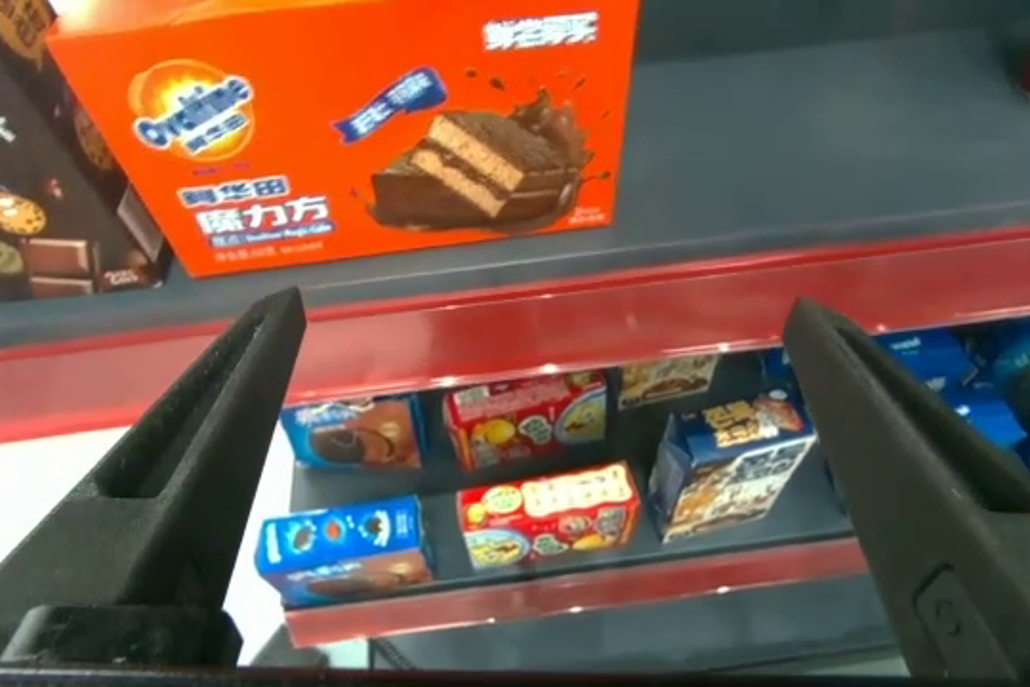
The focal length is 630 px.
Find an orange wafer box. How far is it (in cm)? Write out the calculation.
Position in the image: (334, 130)
Opposite edges: (105, 138), (622, 138)
Apparent span = 622 - 105 = 517 px
Physical span: about 16.7 cm
Distance from the camera = focal length * physical span / apparent span = 630 * 16.7 / 517 = 20.4 cm
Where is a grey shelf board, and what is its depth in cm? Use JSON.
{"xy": [809, 145], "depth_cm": 28.7}
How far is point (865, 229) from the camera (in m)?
0.254
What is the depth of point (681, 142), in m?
0.290
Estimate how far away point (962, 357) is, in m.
0.536
